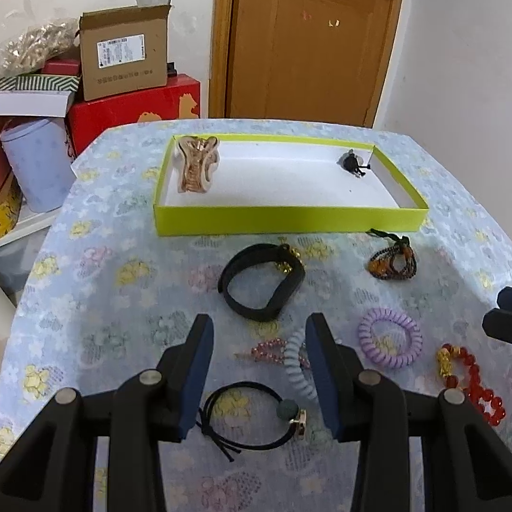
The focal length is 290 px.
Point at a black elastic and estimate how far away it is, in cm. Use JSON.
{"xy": [260, 252], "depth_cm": 23.0}
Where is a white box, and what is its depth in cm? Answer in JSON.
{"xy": [57, 100], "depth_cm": 50.2}
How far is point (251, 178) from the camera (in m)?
0.334
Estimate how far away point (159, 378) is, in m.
0.074
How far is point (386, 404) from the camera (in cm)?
6.4
